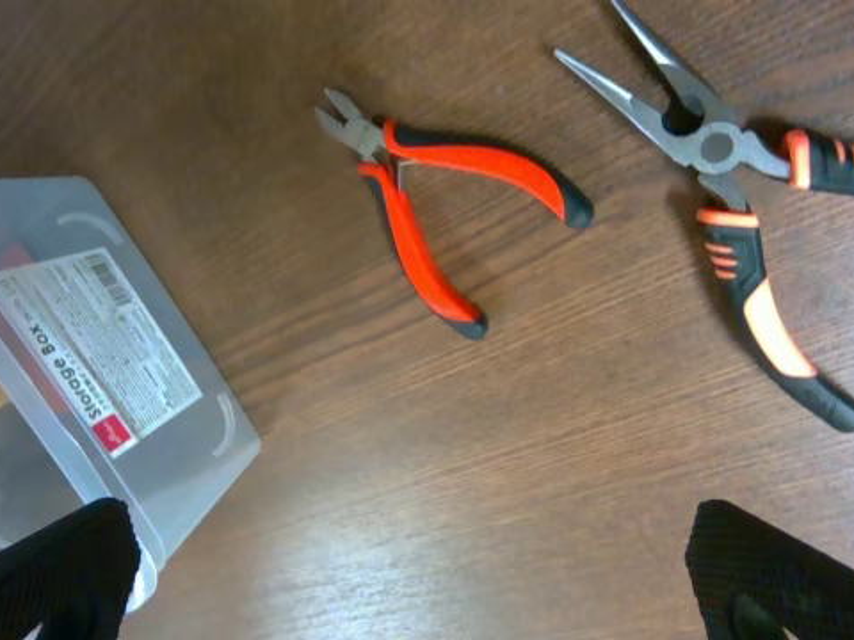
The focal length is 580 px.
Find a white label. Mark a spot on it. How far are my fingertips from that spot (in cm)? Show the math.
Where the fingertips would meet: at (408, 530), depth: about 9.5 cm
White label: at (68, 299), depth: about 23.5 cm
Forward = object depth - fingertip depth = 23.5 - 9.5 = 14.0 cm
Right of the fingertips: about -14.0 cm
Down from the fingertips: about -4.2 cm
Total distance = sqrt(forward^2 + right^2 + down^2) = sqrt(14.0^2 + (-14.0)^2 + (-4.2)^2) = 20.2 cm
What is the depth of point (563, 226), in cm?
21.9
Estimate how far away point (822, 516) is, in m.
0.224
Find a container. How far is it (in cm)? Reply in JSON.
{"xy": [41, 400], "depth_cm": 20.5}
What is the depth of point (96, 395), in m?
0.225
